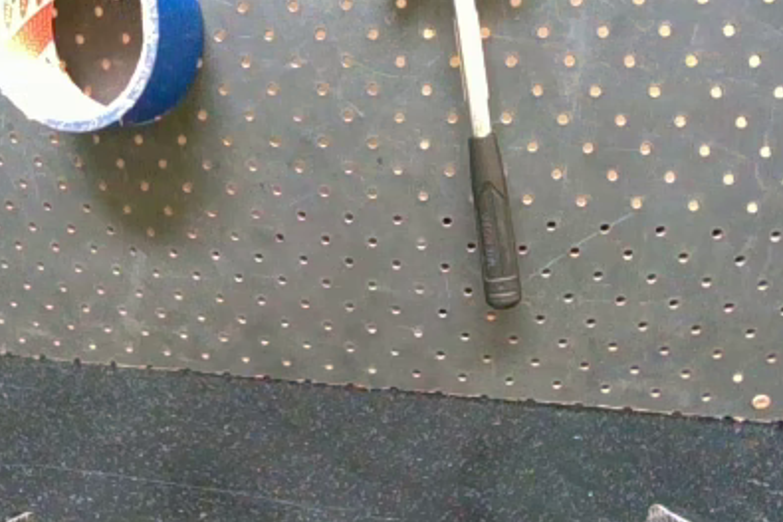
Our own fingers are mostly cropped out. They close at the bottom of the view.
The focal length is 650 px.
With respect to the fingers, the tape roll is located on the left.
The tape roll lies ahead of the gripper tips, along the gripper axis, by 25.8 cm.
